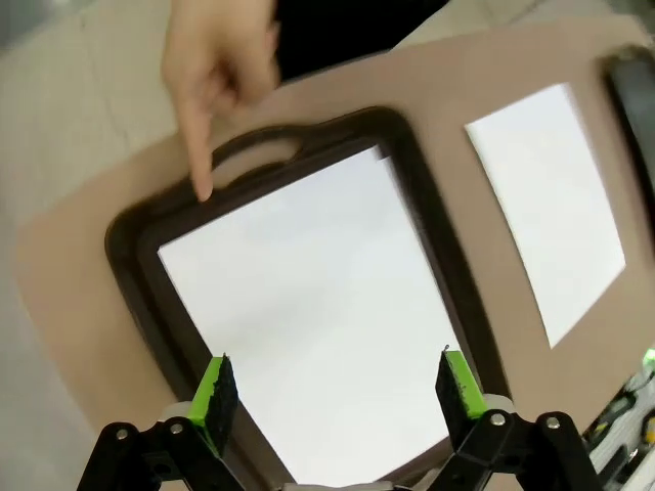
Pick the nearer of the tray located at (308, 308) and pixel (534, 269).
the tray located at (308, 308)
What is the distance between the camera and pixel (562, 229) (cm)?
around 40.2 centimetres
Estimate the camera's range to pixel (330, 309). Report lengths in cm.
around 32.8 centimetres
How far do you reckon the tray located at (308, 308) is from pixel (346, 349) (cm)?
around 5.3 centimetres
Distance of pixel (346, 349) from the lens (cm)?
around 33.1 centimetres
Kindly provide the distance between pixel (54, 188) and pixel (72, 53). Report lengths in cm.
around 53.1 centimetres
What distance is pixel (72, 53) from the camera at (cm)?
around 101.5 centimetres
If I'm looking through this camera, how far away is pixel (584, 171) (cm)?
around 41.7 centimetres
